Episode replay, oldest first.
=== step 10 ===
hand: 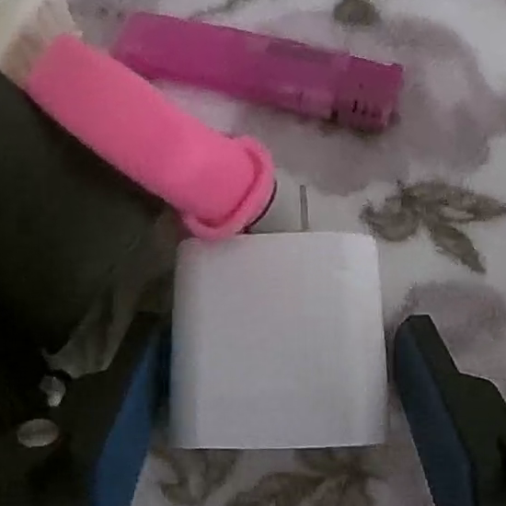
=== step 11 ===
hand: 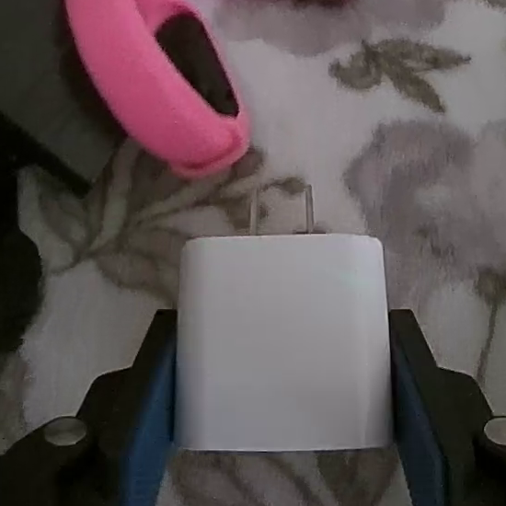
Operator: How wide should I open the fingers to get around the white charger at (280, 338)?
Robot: Approximately 3.9 centimeters.
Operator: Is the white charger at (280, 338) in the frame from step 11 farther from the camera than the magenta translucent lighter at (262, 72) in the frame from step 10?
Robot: No.
